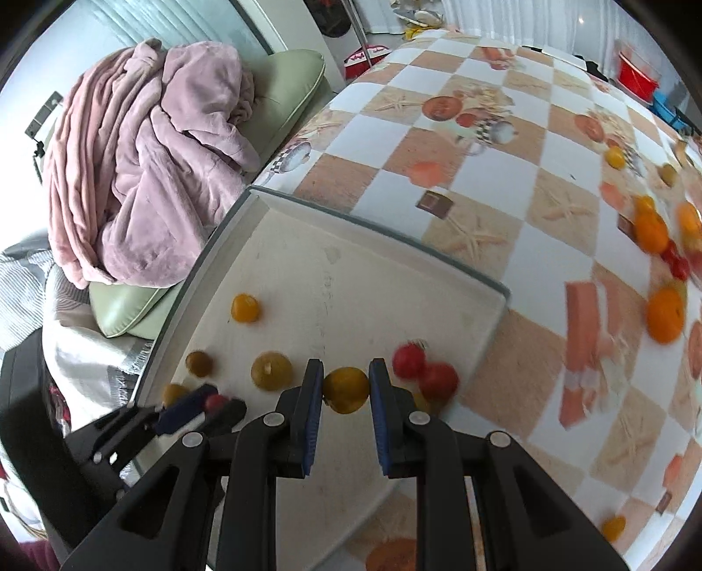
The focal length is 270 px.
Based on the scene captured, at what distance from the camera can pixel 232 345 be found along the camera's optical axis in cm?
20.0

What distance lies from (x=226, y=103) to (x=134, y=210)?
11.02 inches

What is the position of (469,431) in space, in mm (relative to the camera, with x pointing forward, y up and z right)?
(132, -77, 74)

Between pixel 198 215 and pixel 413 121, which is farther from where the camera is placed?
pixel 198 215

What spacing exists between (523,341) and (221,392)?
0.219 m

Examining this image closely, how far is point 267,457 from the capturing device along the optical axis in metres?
0.060

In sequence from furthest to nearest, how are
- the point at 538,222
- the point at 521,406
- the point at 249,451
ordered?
1. the point at 538,222
2. the point at 521,406
3. the point at 249,451

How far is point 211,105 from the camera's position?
1.209 ft

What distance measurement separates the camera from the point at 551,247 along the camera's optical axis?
0.144m

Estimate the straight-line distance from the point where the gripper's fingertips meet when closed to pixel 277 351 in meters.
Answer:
0.073

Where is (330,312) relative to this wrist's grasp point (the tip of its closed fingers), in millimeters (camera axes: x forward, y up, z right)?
(52, 28, -10)

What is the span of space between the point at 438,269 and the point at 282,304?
0.366 ft

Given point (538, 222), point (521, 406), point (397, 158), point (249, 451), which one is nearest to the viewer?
point (249, 451)

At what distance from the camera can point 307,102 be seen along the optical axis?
58.3 cm

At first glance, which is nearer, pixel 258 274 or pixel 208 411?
pixel 208 411

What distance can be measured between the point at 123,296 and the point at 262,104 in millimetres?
579

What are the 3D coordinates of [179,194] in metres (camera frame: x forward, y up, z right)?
(0.409, 0.197, -0.307)

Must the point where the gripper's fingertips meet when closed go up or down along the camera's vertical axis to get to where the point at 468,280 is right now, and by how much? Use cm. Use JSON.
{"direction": "up", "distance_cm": 4.7}

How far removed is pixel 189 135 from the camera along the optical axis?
0.383 m

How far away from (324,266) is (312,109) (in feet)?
2.208

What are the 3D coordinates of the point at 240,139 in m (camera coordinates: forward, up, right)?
(0.427, 0.308, -0.199)

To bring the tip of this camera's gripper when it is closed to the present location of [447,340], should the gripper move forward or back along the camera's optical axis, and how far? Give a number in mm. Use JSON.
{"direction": "forward", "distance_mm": 22}

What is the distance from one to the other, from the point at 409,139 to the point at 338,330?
0.605 ft

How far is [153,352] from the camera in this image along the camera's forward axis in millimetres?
194

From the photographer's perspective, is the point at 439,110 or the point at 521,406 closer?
the point at 521,406

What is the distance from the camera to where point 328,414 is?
160mm

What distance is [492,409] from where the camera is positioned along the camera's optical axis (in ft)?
0.432
